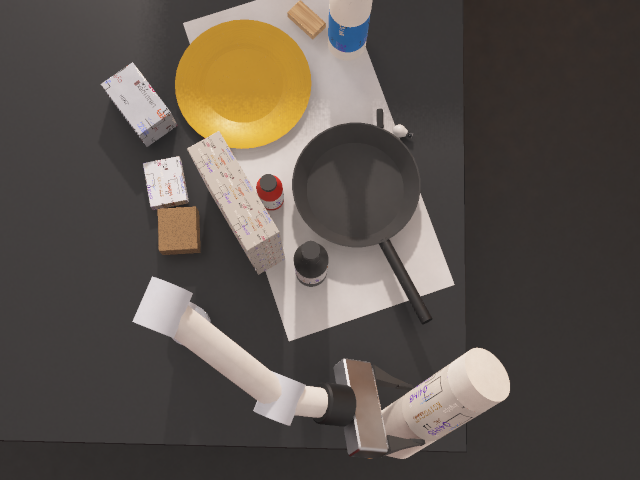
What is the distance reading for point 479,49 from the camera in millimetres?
2422

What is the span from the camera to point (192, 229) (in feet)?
4.915

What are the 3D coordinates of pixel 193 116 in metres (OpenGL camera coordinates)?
(-0.244, 0.238, -1.571)

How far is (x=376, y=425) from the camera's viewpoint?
4.040 feet

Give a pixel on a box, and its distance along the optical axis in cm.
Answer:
(238, 202), 128.2 cm

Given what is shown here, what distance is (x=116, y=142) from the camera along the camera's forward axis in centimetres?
157.5

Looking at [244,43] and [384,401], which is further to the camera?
[244,43]

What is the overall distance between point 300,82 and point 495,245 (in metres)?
0.960

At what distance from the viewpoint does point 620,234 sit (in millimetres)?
2322

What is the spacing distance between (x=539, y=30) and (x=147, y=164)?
1.415 metres

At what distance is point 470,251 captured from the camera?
231.0cm

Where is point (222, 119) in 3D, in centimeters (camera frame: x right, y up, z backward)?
(-18.9, 23.4, -157.8)

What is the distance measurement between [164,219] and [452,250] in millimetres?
542

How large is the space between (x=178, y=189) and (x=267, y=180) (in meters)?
0.197

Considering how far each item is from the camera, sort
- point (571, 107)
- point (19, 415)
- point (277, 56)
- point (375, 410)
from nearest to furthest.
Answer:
point (375, 410) → point (19, 415) → point (277, 56) → point (571, 107)

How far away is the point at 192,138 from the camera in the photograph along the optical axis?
1.577 meters

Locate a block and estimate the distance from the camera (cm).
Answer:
[306,19], 160.1 cm

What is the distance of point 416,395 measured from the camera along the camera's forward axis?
4.206 ft

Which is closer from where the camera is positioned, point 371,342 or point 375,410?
point 375,410
